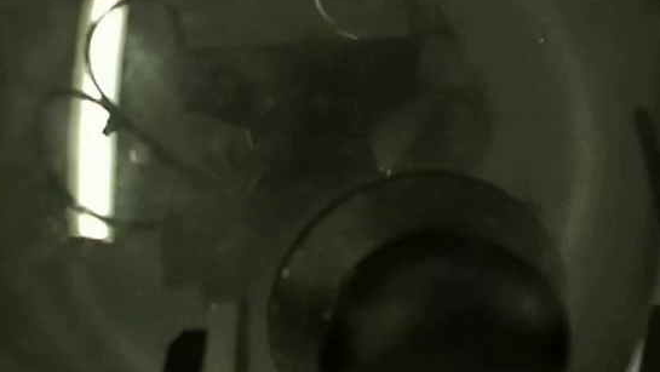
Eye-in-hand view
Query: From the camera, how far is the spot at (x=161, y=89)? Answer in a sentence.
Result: The spot at (x=161, y=89) has a depth from the camera of 0.277 metres.
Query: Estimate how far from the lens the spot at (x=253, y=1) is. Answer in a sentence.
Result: Measured from the camera, the spot at (x=253, y=1) is 0.275 metres away.
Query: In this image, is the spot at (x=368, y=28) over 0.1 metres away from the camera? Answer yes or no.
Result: yes
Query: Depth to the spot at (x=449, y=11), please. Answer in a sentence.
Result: The distance between the camera and the spot at (x=449, y=11) comes out to 0.285 metres.
